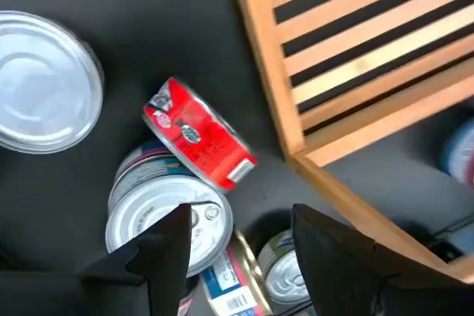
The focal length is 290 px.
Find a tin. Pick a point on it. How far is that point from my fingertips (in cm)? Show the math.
Where the fingertips would meet: pixel (233, 215), depth ≈ 11.0 cm
Tin: pixel (187, 125), depth ≈ 16.5 cm
Forward = object depth - fingertip depth = 16.5 - 11.0 = 5.5 cm
Right of the fingertips ≈ -2.1 cm
Down from the fingertips ≈ -4.1 cm
Total distance = √(forward² + right² + down²) = √(5.5² + (-2.1)² + (-4.1)²) = 7.2 cm
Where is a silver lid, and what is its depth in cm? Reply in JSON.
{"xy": [23, 73], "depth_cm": 17.3}
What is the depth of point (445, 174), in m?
0.355
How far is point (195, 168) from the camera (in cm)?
17.4
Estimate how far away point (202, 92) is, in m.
0.241
